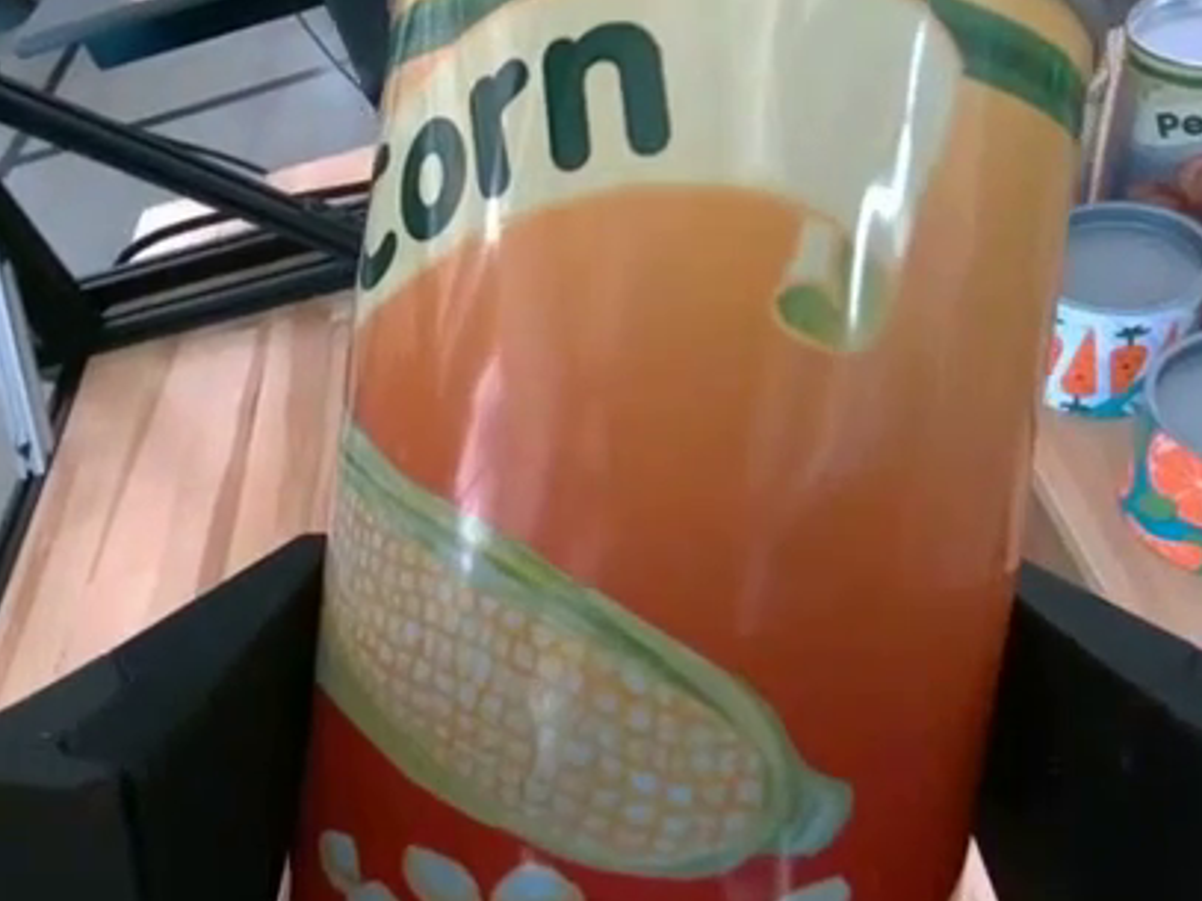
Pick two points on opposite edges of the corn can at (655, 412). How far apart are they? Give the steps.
Real span ≈ 5.6 cm
Edges: (351, 378), (1029, 454)
Span in the image = sqrt((1029 - 351)^2 + (454 - 378)^2) = 682 px
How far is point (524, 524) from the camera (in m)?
0.071
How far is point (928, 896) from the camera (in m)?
0.077
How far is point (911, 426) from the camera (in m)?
0.070
